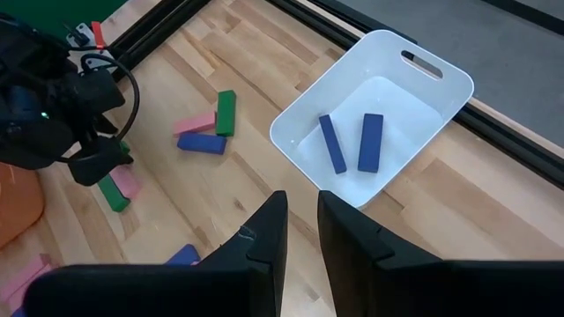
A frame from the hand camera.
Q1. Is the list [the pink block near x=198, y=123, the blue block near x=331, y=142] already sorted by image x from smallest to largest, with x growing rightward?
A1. yes

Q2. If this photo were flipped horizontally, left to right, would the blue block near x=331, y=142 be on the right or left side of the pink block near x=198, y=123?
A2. left

